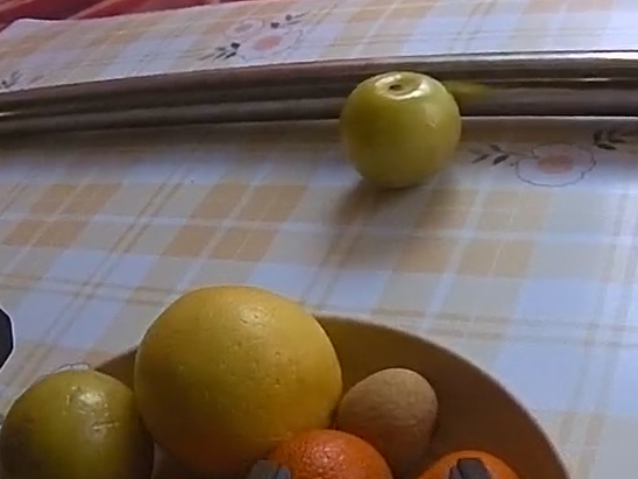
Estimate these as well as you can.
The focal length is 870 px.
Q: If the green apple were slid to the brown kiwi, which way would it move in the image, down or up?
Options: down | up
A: down
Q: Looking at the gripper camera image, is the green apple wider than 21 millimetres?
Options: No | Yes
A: Yes
